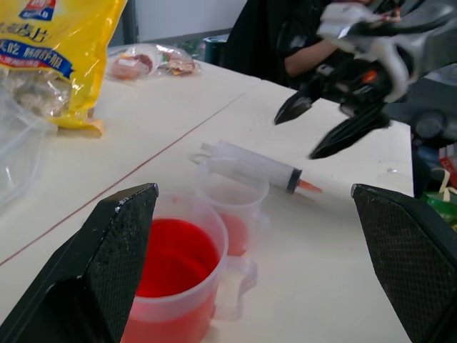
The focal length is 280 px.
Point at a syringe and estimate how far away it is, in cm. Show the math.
Pixel: (283, 176)
Endpoints: (202, 146), (321, 191)
Apparent size = √((321 − 202)² + (191 − 146)²) = 127 px
Physical size ≈ 20.0 cm
Depth = focal length × physical size / apparent size = 280 × 20.0 / 127 = 44.1 cm
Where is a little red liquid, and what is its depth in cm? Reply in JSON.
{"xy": [181, 256], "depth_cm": 23.4}
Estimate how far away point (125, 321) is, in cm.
7.2
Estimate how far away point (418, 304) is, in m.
0.067
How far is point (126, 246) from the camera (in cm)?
7.5
